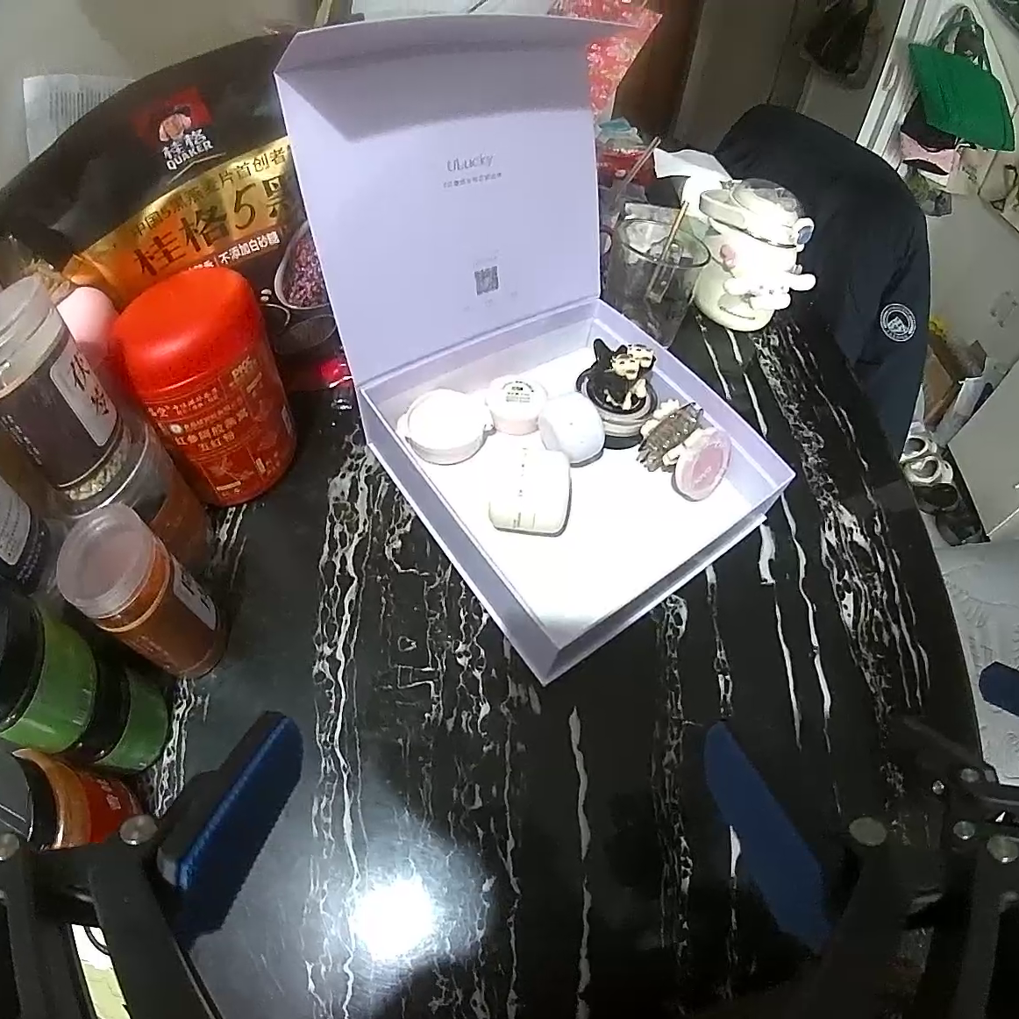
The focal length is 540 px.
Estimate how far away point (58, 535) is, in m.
0.204
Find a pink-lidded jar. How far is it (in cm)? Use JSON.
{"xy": [515, 406], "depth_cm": 37.0}
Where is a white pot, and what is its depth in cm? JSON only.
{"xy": [442, 428], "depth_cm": 35.9}
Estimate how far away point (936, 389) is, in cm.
143.4
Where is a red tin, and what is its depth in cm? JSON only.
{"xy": [208, 387], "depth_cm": 25.2}
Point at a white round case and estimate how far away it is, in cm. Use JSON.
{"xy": [573, 428], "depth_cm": 33.9}
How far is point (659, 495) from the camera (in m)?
0.370
